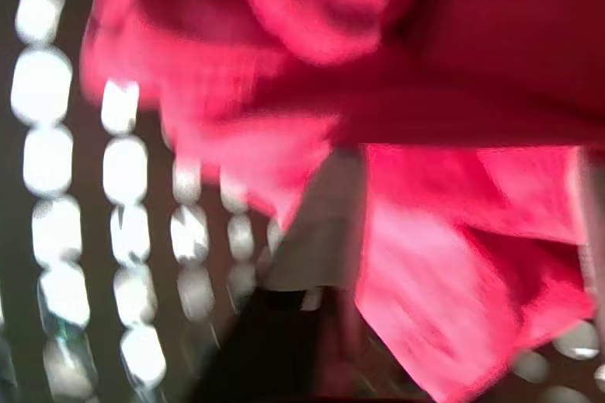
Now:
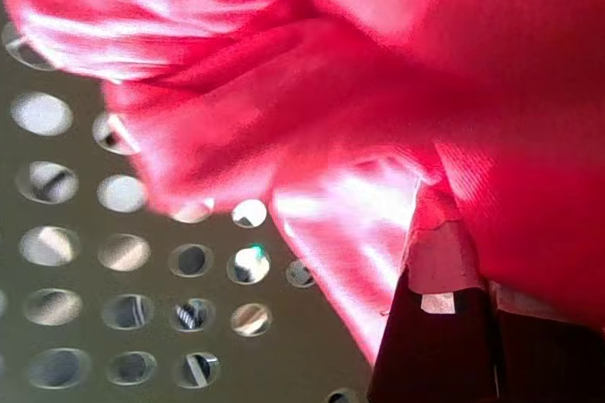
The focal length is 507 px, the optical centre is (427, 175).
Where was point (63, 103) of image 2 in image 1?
[69, 143]
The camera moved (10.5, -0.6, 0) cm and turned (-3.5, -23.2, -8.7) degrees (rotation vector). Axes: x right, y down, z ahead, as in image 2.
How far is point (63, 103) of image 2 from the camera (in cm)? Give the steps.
Same point in image 1: (69, 143)
Lens distortion: small
Corrected for the turn = (69, 143) rotated by (3.5, 23.2, 8.7) degrees = (326, 88)
Parallax in x = 326 − 63 = 263 px
Pixels from centre = 326 − 427 = -101 px
Depth = (focal length × move right − pixels from centre × move ahead) / parallax = (507 × 10.5 − (-101) × 0) / 263 = (5323.5 − 0) / 263 = 5323.5 / 263 = 20.2 cm
